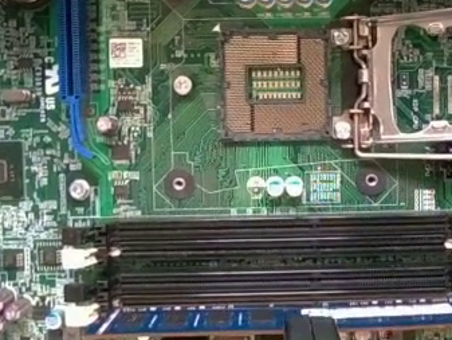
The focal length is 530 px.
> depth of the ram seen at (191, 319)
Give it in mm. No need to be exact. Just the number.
191
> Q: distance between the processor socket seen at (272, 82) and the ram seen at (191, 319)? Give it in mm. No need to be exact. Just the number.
93
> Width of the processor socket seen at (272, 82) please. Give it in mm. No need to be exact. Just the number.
39
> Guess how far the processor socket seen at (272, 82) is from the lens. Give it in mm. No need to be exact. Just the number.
204
